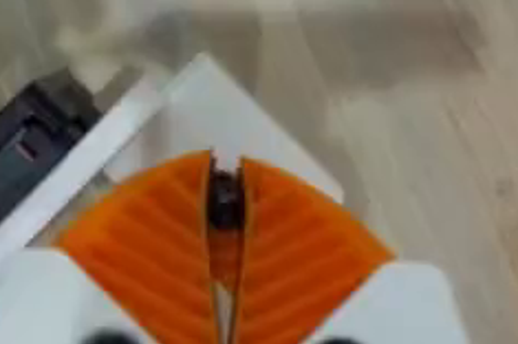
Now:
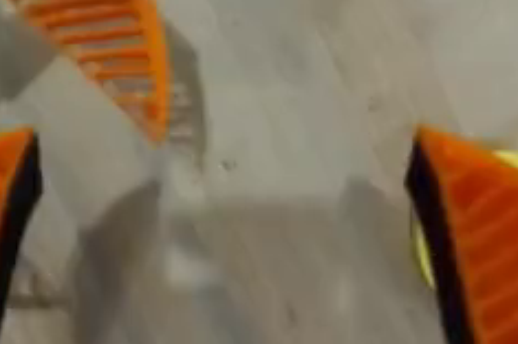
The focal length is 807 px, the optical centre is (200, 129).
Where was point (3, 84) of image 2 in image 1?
hidden
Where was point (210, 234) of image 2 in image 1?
hidden
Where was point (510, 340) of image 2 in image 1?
on the gripper
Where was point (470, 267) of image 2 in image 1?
on the gripper
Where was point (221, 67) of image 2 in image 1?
[336, 147]
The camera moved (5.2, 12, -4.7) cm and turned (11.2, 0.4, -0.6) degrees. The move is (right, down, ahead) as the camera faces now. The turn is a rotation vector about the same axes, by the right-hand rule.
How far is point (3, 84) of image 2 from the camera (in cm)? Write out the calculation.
Same point in image 1: hidden, so can't triangulate
Depth by eye ~ 43.7 cm
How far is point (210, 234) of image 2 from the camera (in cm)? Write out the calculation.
Same point in image 1: hidden, so can't triangulate
Depth by eye ~ 42.4 cm
